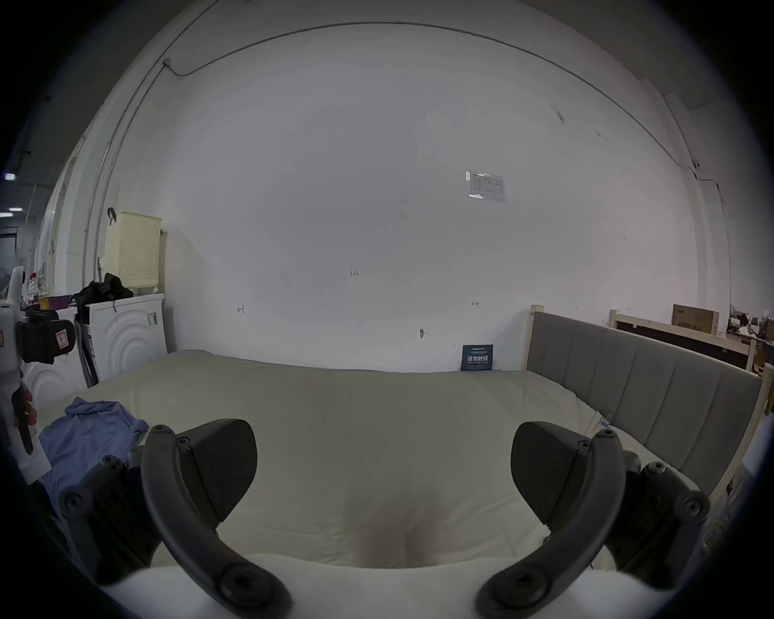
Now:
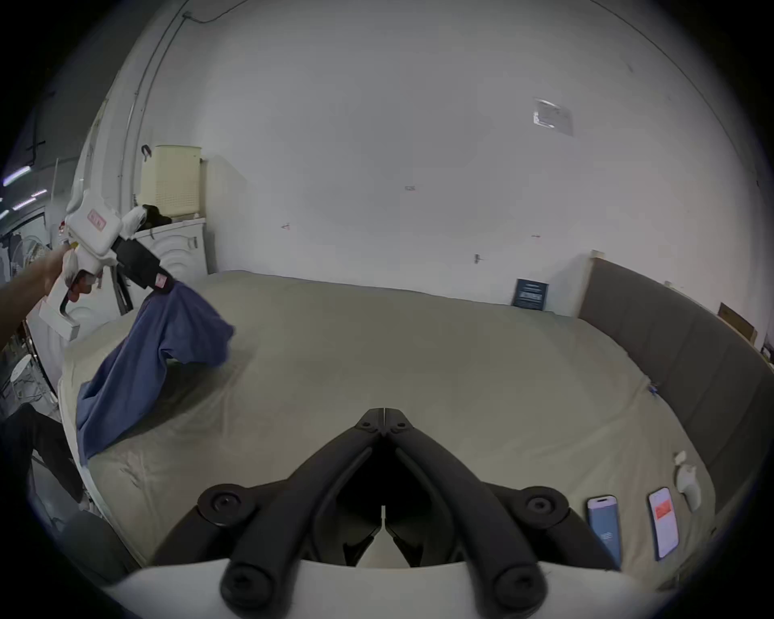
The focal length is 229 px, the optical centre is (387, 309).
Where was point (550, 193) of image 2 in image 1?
[486, 261]
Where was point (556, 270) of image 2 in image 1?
[499, 330]
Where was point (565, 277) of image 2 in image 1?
[509, 335]
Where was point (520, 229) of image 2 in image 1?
[460, 299]
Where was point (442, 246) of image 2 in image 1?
[388, 325]
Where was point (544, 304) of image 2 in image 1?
[492, 363]
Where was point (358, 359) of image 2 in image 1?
[316, 446]
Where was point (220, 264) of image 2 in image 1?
[179, 343]
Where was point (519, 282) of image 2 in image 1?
[465, 348]
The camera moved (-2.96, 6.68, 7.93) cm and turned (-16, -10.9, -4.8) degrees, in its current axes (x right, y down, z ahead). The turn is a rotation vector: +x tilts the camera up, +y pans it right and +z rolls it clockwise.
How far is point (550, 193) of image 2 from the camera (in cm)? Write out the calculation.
Same point in image 1: (486, 261)
Lens distortion: too large to triangulate
Estimated depth ≈ 80.6 cm
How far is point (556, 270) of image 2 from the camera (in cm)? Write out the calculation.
Same point in image 1: (499, 330)
Lens distortion: too large to triangulate
Estimated depth ≈ 93.6 cm
